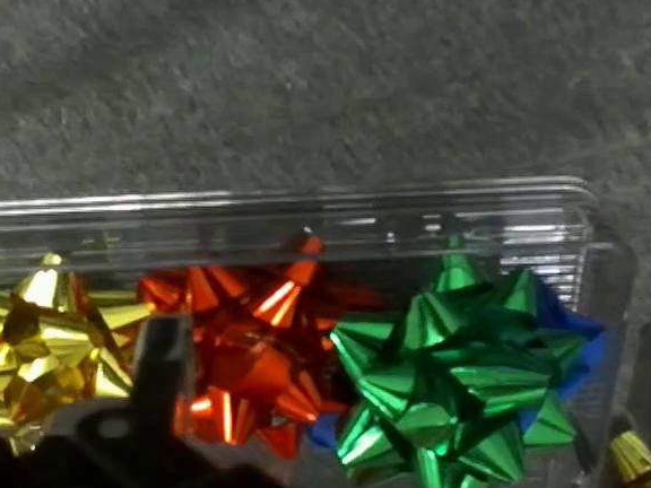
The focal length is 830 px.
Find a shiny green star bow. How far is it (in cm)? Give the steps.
Position in the image: (463, 367)
Edges: (337, 348), (570, 421)
Size in pixels = √((570 − 337)² + (421 − 348)²) = 244 px
Physical size ≈ 6.1 cm
Distance = focal length × physical size / size in pixels = 830 × 6.1 / 244 = 20.8 cm
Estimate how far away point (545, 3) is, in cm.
19.9
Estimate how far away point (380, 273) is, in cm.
23.2
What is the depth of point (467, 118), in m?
0.212
